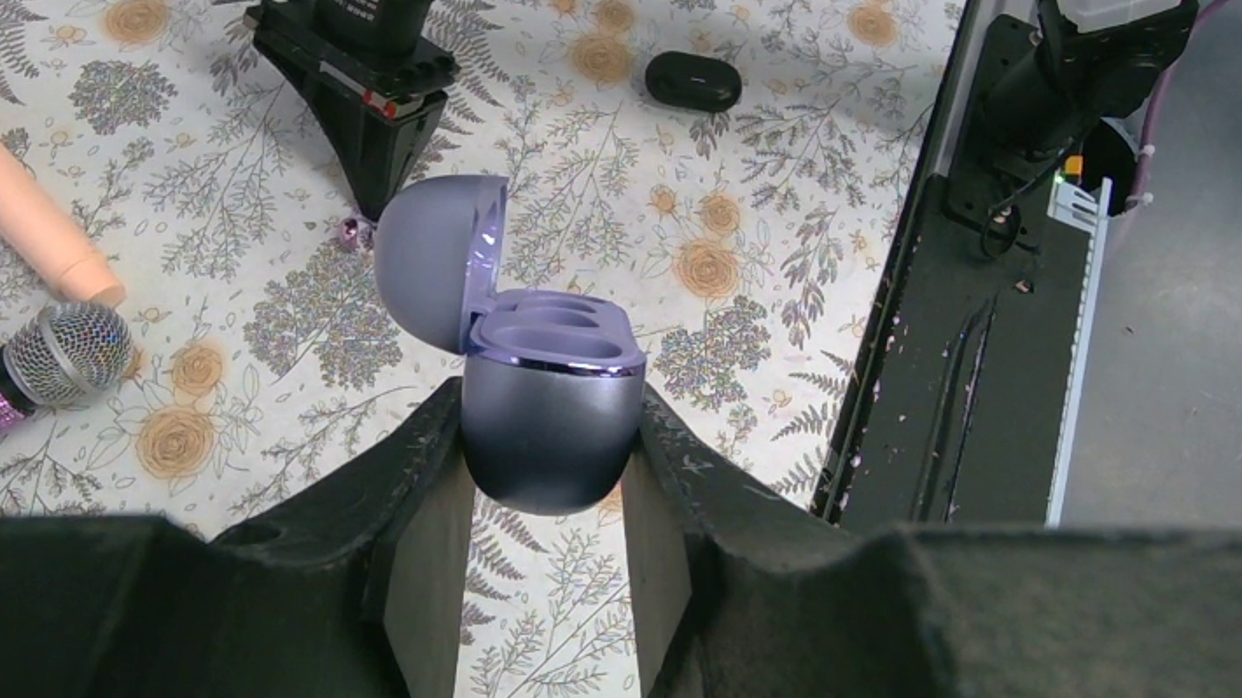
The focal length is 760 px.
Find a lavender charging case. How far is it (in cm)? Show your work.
Pixel: (557, 359)
Edge pixels: (438, 177), (601, 499)
Span in pixels = √((601 - 438)² + (499 - 177)²) = 361 px
Physical span ≈ 5.3 cm
Depth = focal length · physical span / span in pixels = 760 · 5.3 / 361 = 11.2 cm
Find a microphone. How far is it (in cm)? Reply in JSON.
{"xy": [62, 359], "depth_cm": 36.6}
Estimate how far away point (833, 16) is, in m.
0.58
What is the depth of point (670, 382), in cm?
45.2
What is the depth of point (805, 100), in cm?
54.3
